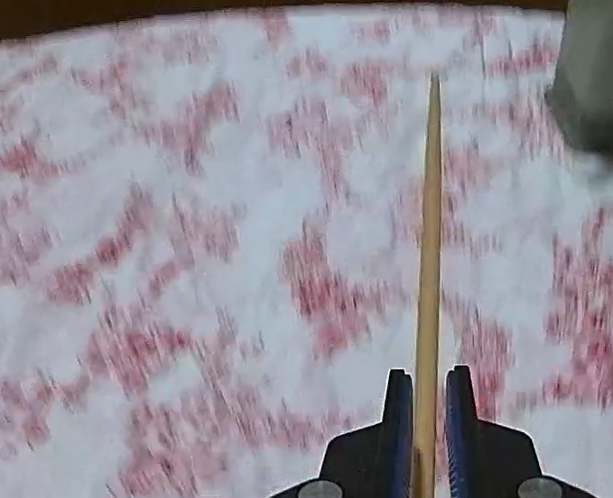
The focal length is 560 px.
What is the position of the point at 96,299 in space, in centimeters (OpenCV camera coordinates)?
(-8.3, 1.9, 20.6)

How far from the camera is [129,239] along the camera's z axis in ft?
0.736

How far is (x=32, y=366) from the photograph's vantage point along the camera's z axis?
188 mm

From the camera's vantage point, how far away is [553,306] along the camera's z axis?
0.596 ft

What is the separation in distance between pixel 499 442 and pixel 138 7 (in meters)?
1.590

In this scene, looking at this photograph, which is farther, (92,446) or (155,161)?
(155,161)

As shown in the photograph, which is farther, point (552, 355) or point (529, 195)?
point (529, 195)

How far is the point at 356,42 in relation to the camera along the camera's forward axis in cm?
31.5

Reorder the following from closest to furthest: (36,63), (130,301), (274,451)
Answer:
(274,451) → (130,301) → (36,63)

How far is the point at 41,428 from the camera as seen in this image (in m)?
0.171

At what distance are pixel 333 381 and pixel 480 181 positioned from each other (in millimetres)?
110

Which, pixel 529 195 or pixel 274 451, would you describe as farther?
pixel 529 195

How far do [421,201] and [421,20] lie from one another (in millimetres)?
168

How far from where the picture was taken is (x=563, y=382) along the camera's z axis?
0.162 m

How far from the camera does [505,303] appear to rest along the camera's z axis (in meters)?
0.185

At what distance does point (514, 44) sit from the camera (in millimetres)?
303

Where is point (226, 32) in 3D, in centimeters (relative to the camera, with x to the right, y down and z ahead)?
(-5.6, -13.8, 34.0)

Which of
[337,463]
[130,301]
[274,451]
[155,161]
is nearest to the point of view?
[337,463]

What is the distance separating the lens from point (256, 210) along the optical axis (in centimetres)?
22.8

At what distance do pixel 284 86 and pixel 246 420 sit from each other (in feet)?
0.602

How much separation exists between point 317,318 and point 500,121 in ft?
0.456

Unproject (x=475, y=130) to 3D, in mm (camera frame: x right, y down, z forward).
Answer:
(78, -57, 250)

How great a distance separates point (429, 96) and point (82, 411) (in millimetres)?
214
